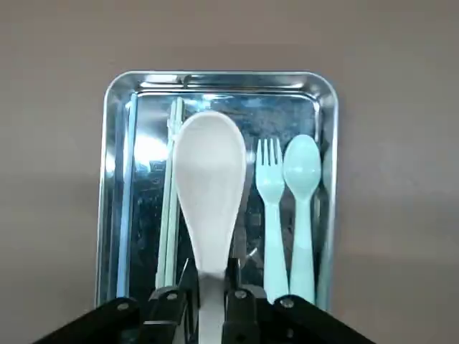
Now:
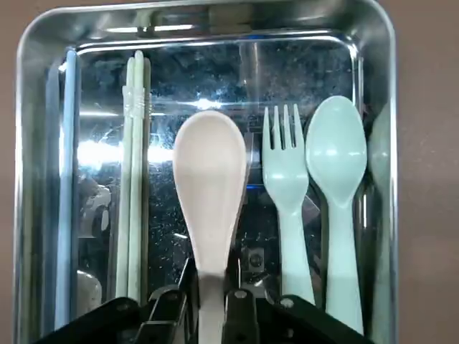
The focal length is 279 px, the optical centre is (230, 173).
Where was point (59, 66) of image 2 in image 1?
[126, 103]
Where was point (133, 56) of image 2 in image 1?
[175, 100]
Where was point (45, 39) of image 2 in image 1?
[119, 87]
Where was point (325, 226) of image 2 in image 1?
[293, 215]
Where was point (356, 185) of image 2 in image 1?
[313, 190]
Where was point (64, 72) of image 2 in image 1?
[129, 107]
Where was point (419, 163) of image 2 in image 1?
[354, 178]
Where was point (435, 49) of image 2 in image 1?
[367, 106]
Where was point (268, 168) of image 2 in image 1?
[259, 177]
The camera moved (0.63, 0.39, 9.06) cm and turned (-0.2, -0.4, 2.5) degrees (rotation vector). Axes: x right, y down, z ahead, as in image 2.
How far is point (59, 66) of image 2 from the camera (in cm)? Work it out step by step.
Match in image 1: (126, 103)
Lens distortion: small
With the camera's turn undone = (126, 103) rotated by (0.2, 0.4, -2.5) degrees = (125, 107)
Parallax in x = 125 − 59 = 66 px
Pixels from centre = 125 − 230 = -105 px
Depth = (focal length × move right − pixels from centre × move ahead) ÷ parallax = (279 × 0.63 − (-105) × 9.06) ÷ 66 = (175.77 − (-951.3)) ÷ 66 = 1127.07 ÷ 66 = 17.1 cm
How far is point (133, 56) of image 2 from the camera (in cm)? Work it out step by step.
Match in image 1: (175, 100)
Lens distortion: small
With the camera's turn undone = (175, 100) rotated by (0.2, 0.4, -2.5) degrees = (174, 101)
Parallax in y = 101 − 56 = 45 px
Pixels from centre = 101 − 173 = -72 px
Depth = (focal length × move down − pixels from centre × move ahead) ÷ parallax = (279 × 0.39 − (-72) × 9.06) ÷ 45 = (108.81 − (-652.32)) ÷ 45 = 761.13 ÷ 45 = 16.9 cm
